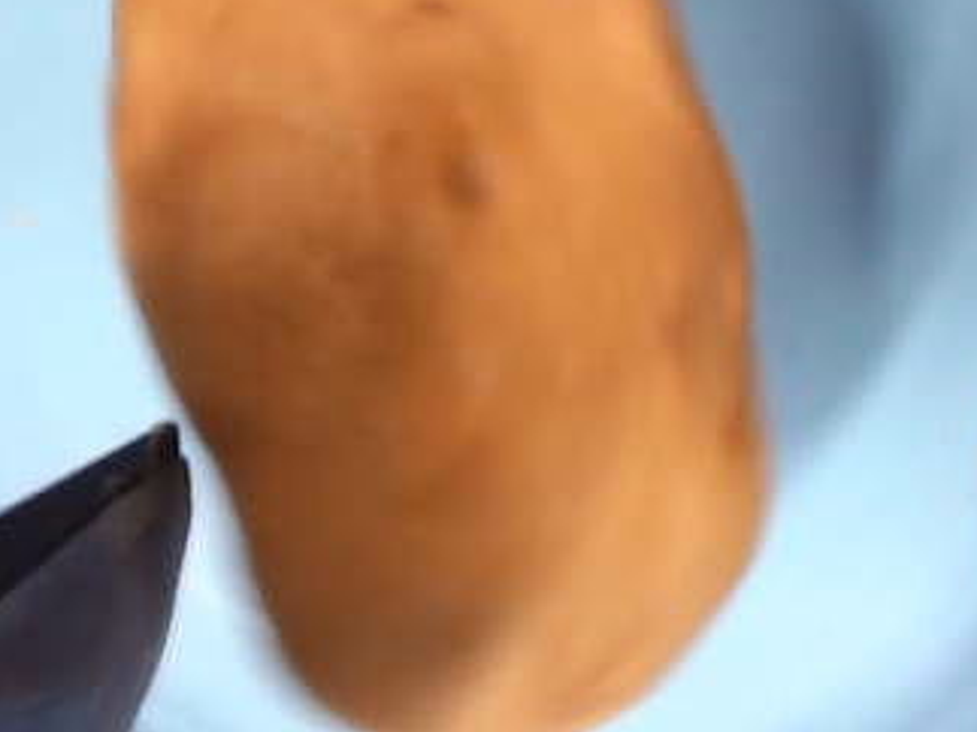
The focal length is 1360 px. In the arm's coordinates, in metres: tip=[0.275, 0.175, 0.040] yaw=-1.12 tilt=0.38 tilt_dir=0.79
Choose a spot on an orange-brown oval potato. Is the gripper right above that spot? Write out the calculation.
Orange-brown oval potato: at (434, 234)
Going straight down, the gripper lands at: (594, 462)
Error right in the image ≈ -0.010 m
Error up in the image ≈ 0.023 m
Image right, in the arm's axes = (cos(yaw), sin(yaw)) = (cos(-1.12), sin(-1.12)) = (0.436, -0.900)
Image up, in the arm's axes = (-sin(yaw), cos(yaw)) = (0.900, 0.436)
Move = error right * image right + error up * image up = -0.010 * (0.436, -0.900) + 0.023 * (0.900, 0.436) = (0.016, 0.019) m
New position = tip + move = (0.275, 0.175) + (0.016, 0.019) = (0.291, 0.194) m
Length of the move = sqrt(0.016^2 + 0.019^2) = 0.025 m
Lined up (within 0.02 m)? 0.025 >= 0.02, so no
